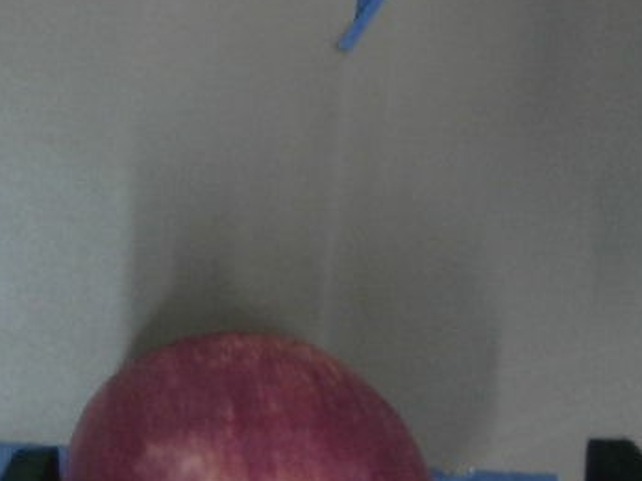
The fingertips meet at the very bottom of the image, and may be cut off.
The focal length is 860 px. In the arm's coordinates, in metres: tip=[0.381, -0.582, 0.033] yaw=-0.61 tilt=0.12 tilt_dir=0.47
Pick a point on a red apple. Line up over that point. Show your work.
Red apple: pixel (239, 465)
Going straight down, the gripper lands at: (316, 461)
Offset right in the picture ≈ -0.015 m
Offset up in the picture ≈ 0.005 m
Picture right, in the arm's axes = (cos(yaw), sin(yaw)) = (cos(-0.61), sin(-0.61)) = (0.820, -0.573)
Picture up, in the arm's axes = (-sin(yaw), cos(yaw)) = (0.573, 0.820)
Move = offset right · picture right + offset up · picture up = -0.015 · (0.820, -0.573) + 0.005 · (0.573, 0.820) = (-0.009, 0.013) m
New position = tip + move = (0.381, -0.582) + (-0.009, 0.013) = (0.372, -0.569) m
Length of the move = √((-0.009)² + 0.013²) = 0.016 m
Already lined up (within 0.02 m)? 0.016 < 0.02, so yes
